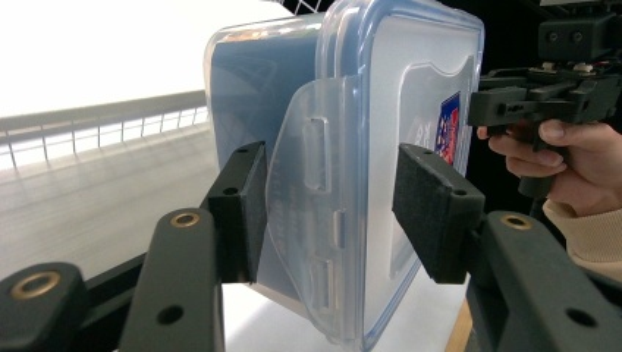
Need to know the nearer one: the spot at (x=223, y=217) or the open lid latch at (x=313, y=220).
the spot at (x=223, y=217)
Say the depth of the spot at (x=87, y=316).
6.1 cm
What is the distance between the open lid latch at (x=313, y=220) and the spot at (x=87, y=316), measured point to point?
7.1 cm
